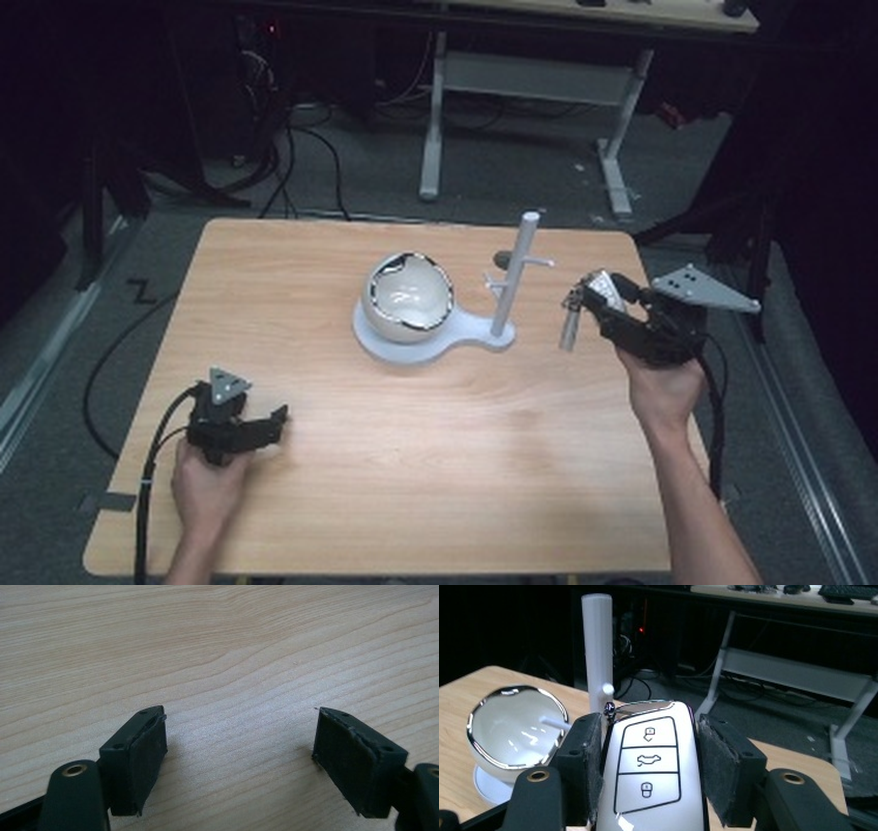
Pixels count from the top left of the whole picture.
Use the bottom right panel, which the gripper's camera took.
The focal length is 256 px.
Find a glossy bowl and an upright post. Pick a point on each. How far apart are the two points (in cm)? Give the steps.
Glossy bowl: pixel (519, 735), depth ≈ 38.5 cm
Upright post: pixel (597, 643), depth ≈ 17.9 cm
Difference across the image ≈ 16.1 cm
Depth difference = 38.5 - 17.9 = 20.6 cm
Straight-line distance = √(difference across the image² + depth difference²) = √(16.1² + 20.6²) = 26.1 cm
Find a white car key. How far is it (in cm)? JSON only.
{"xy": [650, 790], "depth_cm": 8.2}
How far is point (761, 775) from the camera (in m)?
0.073
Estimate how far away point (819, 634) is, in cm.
149.2
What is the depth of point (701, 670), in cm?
200.8
